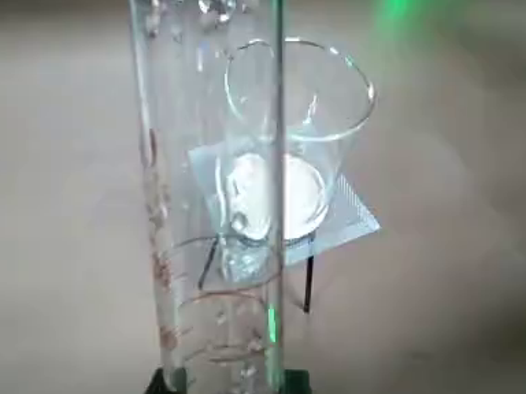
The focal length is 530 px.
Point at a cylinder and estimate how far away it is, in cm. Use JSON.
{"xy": [211, 155], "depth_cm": 12.0}
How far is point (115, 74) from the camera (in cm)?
66.1
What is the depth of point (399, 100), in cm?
70.4
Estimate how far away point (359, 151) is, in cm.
64.6
